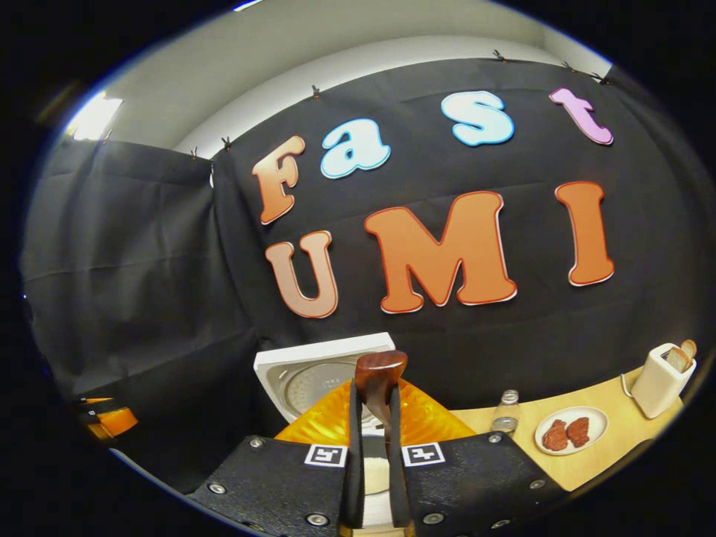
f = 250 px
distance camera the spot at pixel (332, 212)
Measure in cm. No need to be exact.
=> ~70 cm
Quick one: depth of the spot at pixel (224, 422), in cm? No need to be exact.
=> ~62 cm
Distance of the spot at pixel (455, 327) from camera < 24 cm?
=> no
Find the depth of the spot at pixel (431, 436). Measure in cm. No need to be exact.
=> ~7 cm
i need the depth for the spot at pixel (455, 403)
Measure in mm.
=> ~593 mm
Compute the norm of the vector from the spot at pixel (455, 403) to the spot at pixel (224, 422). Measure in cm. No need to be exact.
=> ~85 cm
